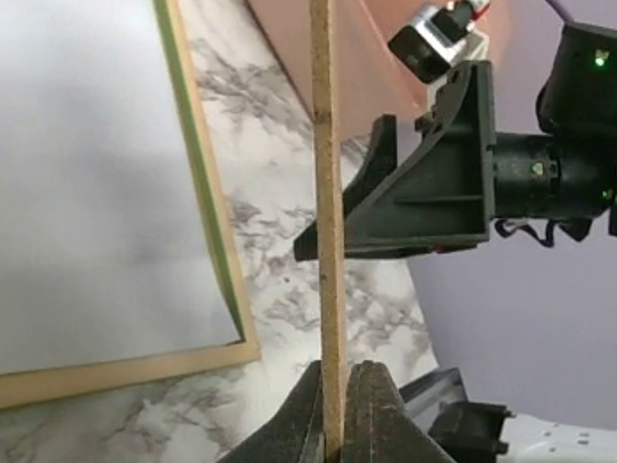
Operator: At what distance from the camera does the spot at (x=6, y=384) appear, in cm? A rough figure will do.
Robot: 39 centimeters
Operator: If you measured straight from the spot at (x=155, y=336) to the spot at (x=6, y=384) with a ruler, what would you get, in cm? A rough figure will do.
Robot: 12 centimeters
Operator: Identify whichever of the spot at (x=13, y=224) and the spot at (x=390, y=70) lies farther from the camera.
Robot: the spot at (x=390, y=70)
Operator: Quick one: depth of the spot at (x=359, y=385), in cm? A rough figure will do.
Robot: 12 centimeters
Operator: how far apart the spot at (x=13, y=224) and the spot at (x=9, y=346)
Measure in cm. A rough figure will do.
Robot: 7 centimeters
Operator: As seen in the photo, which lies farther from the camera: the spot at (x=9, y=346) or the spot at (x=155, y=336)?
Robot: the spot at (x=155, y=336)
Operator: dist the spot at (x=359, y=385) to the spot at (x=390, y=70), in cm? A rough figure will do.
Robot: 63 centimeters
